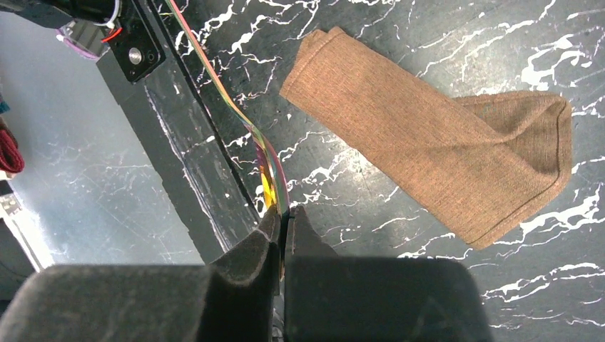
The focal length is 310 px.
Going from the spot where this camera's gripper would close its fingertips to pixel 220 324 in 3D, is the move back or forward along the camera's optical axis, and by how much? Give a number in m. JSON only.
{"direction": "back", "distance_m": 0.110}

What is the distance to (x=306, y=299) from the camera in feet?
0.101

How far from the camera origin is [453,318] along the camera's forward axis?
0.030 m

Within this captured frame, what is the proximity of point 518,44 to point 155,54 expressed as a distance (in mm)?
386

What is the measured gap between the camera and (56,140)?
20.04 inches

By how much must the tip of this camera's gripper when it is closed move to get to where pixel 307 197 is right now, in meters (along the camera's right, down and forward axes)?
(0.013, 0.009, 0.217)

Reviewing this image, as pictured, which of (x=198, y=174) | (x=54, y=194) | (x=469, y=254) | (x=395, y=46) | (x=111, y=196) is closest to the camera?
(x=395, y=46)

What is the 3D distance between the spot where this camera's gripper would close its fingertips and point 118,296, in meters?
0.119

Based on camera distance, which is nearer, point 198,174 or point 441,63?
point 441,63

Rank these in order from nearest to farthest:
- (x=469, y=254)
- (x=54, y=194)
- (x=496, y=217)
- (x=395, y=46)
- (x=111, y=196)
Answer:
(x=496, y=217)
(x=395, y=46)
(x=469, y=254)
(x=111, y=196)
(x=54, y=194)

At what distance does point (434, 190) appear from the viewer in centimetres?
29.0

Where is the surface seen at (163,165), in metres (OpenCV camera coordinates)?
(-0.196, -0.012, 0.433)

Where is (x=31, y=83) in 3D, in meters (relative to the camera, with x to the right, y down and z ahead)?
(-0.437, -0.146, 0.491)

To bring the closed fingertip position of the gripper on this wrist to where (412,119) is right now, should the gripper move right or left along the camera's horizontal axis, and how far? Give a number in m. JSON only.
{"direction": "right", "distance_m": 0.103}

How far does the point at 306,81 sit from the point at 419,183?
14.5 centimetres

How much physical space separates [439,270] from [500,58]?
0.296 meters

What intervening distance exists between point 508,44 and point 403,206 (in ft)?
0.569

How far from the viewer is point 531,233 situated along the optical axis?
29.0cm

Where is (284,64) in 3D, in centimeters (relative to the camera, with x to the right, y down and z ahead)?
(-2.0, -11.8, 33.1)

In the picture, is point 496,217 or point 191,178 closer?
point 496,217

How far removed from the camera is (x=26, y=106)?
51.3cm

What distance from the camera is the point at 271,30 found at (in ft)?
1.069

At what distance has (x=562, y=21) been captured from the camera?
24.0cm

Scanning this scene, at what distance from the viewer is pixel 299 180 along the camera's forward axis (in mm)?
364

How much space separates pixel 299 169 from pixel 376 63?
0.476 ft

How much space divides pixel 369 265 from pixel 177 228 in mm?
474

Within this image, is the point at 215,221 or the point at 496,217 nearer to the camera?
the point at 496,217
